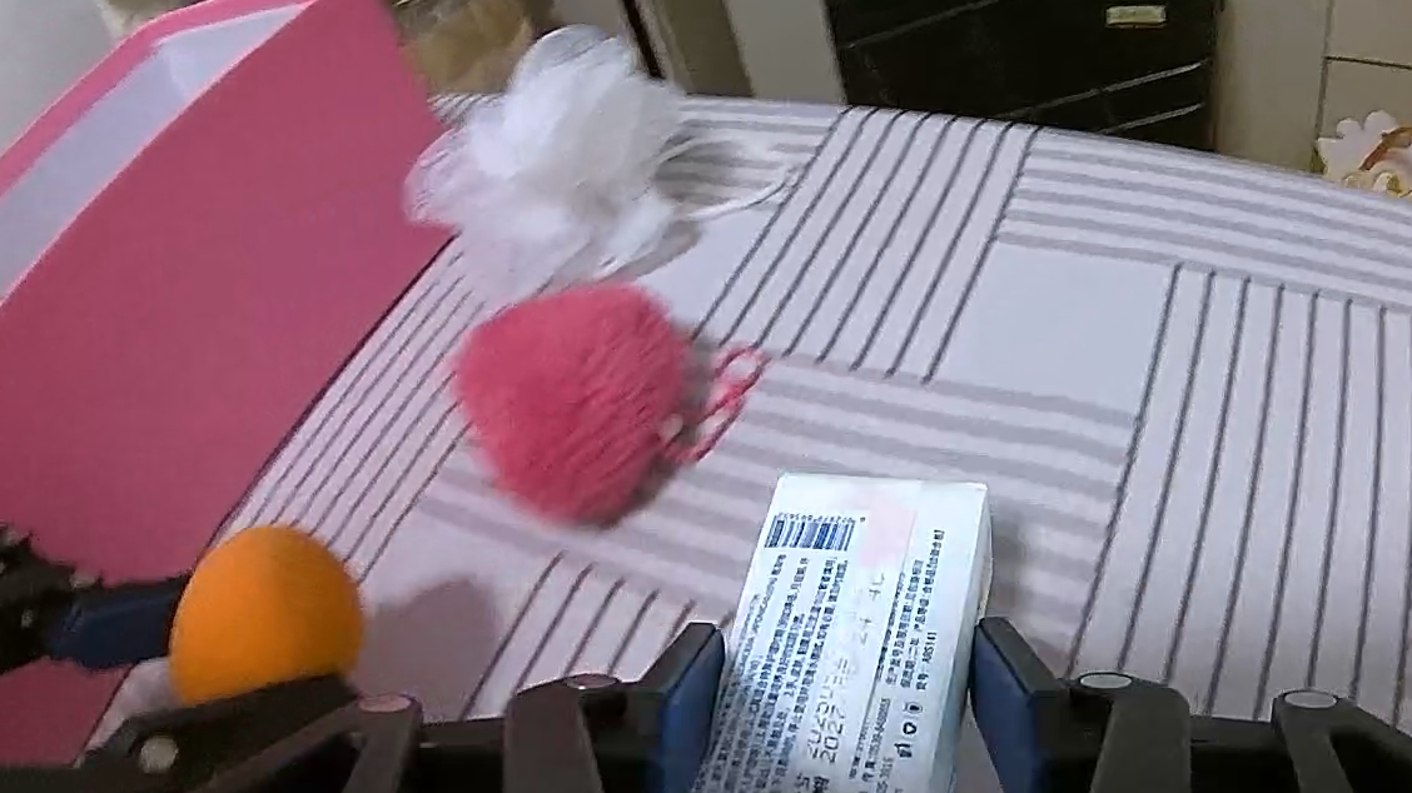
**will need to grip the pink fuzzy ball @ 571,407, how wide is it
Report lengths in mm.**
58 mm

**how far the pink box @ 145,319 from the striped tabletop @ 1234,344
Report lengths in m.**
0.308 m

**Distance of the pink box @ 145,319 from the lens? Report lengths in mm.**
216 mm

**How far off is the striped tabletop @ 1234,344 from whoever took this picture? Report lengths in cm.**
23.0 cm

